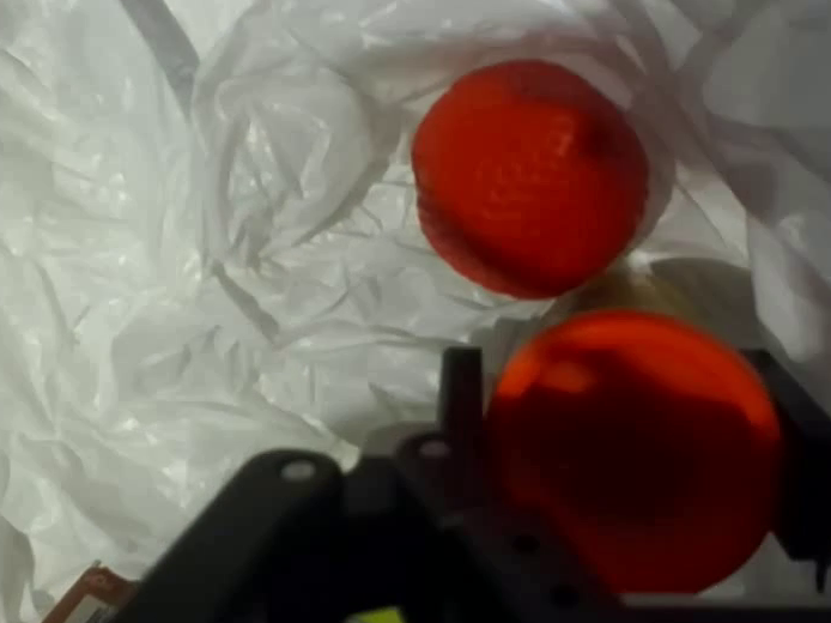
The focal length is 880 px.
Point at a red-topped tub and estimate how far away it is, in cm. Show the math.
Position in the image: (636, 482)
Endpoints: (525, 345), (761, 543)
Size in the image = sqrt((761 - 525)**2 + (543 - 345)**2) = 308 px
Real size ~ 5.1 cm
Distance from the camera = focal length * real size / size in the image = 880 * 5.1 / 308 = 14.6 cm
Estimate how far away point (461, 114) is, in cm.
15.7
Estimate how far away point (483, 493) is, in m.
0.113
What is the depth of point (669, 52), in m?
0.167
